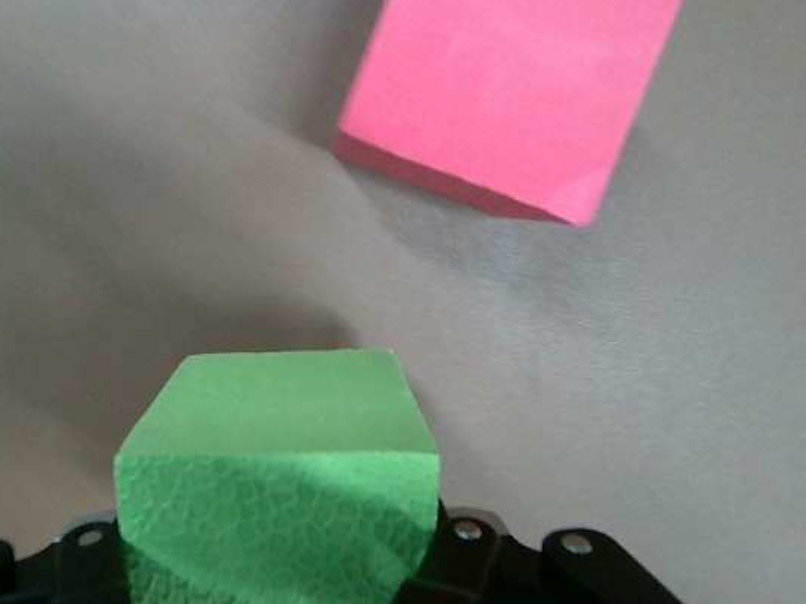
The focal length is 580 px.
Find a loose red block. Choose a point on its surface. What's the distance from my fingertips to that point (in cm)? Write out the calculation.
Where the fingertips would meet: pixel (291, 471), depth: about 16.4 cm
Loose red block: pixel (514, 63), depth: about 12.4 cm
Ahead = object depth - fingertip depth = 12.4 - 16.4 = -4.0 cm
Right of the fingertips: about 5.1 cm
Down from the fingertips: about -10.2 cm
Total distance = sqrt(ahead^2 + right^2 + down^2) = sqrt((-4.0)^2 + 5.1^2 + (-10.2)^2) = 12.1 cm
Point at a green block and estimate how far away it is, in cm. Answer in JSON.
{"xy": [282, 483], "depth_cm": 11.0}
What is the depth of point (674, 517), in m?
0.196
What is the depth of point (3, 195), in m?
0.184
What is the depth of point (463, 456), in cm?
19.3
